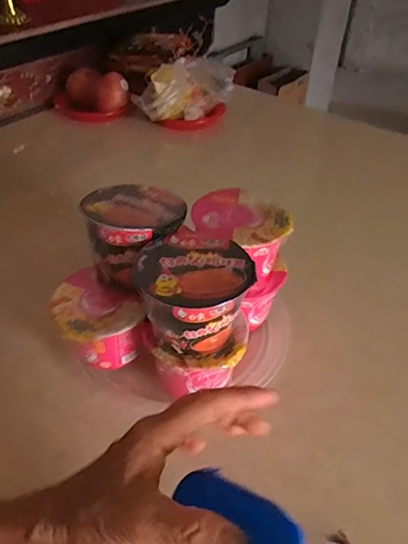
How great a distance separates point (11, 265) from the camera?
3.242 ft

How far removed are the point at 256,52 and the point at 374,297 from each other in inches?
92.84

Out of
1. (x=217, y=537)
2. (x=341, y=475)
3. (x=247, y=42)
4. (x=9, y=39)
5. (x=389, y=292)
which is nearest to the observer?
(x=217, y=537)

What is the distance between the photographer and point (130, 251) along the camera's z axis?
1.345 feet

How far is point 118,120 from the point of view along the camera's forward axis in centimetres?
93.2

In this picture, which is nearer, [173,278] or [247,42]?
[173,278]

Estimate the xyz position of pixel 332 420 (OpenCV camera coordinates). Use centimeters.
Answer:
(12.6, 14.6, 44.6)

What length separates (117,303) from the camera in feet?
1.450

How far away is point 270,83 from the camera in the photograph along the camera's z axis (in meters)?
2.439

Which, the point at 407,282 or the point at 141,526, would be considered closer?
the point at 141,526

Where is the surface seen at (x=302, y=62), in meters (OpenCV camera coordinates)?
(0.544, -1.159, 2.483)

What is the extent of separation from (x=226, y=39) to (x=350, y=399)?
2.546m

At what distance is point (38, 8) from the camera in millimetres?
1037

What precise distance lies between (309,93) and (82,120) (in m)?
1.942

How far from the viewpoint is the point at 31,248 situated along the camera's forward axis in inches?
39.94

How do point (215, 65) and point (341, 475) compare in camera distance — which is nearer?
point (341, 475)

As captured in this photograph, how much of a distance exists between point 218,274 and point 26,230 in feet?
2.463

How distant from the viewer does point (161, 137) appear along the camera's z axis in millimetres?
965

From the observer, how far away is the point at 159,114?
0.864m

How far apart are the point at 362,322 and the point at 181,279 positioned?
288mm

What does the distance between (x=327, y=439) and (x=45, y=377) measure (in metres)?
0.286

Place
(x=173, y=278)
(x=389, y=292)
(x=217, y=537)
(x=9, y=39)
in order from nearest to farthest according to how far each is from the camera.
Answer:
(x=217, y=537), (x=173, y=278), (x=389, y=292), (x=9, y=39)

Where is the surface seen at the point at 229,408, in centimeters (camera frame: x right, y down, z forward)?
(1.6, 8.5, 28.0)
